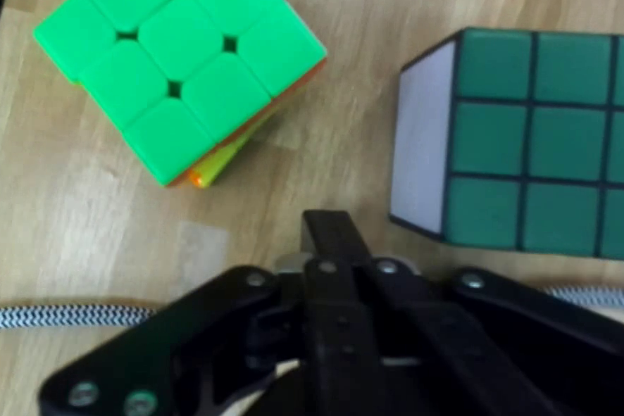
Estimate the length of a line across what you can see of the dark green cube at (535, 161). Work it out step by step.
True size ≈ 5.4 cm
Opposite edges: (528, 250), (546, 32)
Size in pixels = √((546 - 528)² + (250 - 32)²) = 219 px
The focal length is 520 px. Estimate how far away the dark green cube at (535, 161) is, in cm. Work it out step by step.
Distance from the camera = focal length · true size / size in pixels = 520 · 5.4 / 219 = 12.8 cm
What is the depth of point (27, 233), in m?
0.190
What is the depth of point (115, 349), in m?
0.096
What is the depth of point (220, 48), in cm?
12.8
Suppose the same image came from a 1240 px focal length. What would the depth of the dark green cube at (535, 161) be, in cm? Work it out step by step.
Distance from the camera = focal length · true size / size in pixels = 1240 · 5.4 / 219 = 30.6 cm
